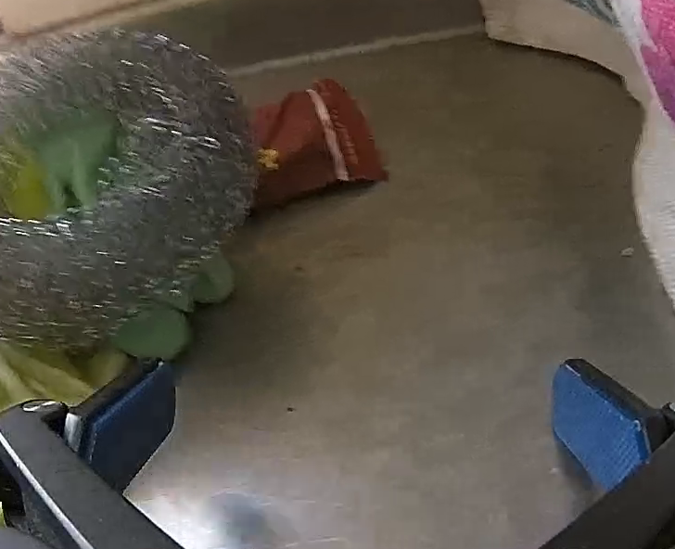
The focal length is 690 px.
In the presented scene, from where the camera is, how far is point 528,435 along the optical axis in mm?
158

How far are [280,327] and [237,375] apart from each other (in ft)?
0.073

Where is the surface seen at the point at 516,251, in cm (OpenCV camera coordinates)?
(5.7, -0.7, 21.6)

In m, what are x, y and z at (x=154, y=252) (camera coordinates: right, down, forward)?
(-0.047, -0.005, 0.173)

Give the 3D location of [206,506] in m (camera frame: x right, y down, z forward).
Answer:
(-0.033, 0.057, 0.161)

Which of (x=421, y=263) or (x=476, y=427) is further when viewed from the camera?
(x=421, y=263)

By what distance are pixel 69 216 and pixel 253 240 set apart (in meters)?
0.089

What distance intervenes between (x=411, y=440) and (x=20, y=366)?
0.109m

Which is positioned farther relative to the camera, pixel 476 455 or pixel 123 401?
pixel 476 455

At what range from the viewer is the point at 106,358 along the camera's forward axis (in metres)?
0.198

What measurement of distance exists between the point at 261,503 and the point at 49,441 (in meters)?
0.083

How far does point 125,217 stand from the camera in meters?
0.173

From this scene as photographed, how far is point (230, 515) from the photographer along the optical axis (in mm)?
158

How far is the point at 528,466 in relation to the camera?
0.150 metres

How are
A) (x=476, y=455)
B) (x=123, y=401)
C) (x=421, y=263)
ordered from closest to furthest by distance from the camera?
(x=123, y=401) → (x=476, y=455) → (x=421, y=263)

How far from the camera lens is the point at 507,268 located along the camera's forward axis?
210mm

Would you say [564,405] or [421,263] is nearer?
[564,405]

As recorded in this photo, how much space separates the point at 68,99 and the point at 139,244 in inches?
2.55

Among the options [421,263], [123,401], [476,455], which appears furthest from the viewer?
[421,263]

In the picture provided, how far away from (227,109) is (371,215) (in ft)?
0.229

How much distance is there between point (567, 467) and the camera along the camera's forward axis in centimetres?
14.7

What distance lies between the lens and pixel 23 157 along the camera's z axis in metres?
0.192

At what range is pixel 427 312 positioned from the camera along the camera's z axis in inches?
7.95
